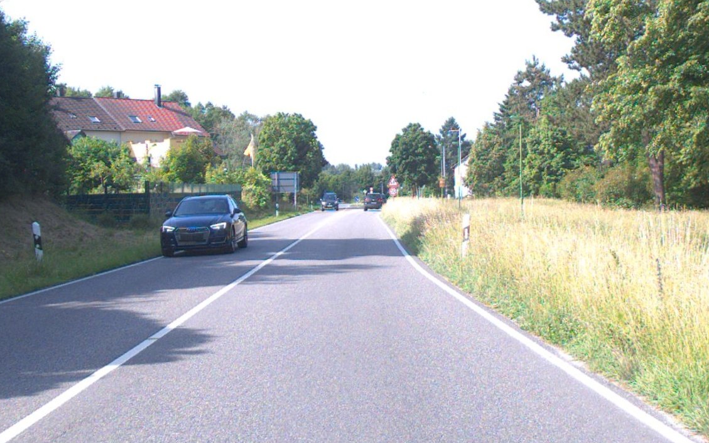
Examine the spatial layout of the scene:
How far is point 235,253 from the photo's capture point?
25.5 meters

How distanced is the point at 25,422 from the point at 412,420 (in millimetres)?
2664

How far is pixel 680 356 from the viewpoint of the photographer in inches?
311

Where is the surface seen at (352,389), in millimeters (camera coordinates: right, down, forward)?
(-13, 1232, 7816)

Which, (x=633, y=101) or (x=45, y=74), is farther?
(x=45, y=74)

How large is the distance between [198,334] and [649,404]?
5.02 meters

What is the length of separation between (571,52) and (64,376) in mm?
45489

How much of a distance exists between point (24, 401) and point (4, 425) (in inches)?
27.9

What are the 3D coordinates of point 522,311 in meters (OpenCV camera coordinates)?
(2.00, 1.02, 12.11)

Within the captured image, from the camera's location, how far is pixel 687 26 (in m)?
30.7

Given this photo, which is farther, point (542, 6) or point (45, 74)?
point (542, 6)

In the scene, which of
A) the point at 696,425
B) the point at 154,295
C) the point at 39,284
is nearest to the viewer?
the point at 696,425

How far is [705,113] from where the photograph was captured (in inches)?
1131

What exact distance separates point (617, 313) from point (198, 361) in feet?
12.7

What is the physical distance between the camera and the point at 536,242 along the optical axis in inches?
570

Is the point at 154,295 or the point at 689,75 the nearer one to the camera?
the point at 154,295

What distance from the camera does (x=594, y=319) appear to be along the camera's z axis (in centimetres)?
968

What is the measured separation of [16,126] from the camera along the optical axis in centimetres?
2947

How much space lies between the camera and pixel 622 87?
2954cm

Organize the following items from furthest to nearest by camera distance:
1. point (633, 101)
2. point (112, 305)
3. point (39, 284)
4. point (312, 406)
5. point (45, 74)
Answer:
point (45, 74) → point (633, 101) → point (39, 284) → point (112, 305) → point (312, 406)

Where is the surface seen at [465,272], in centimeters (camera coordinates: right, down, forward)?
(181, 79, 1671)

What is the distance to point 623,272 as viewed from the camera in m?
10.3

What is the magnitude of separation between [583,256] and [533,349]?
2003mm
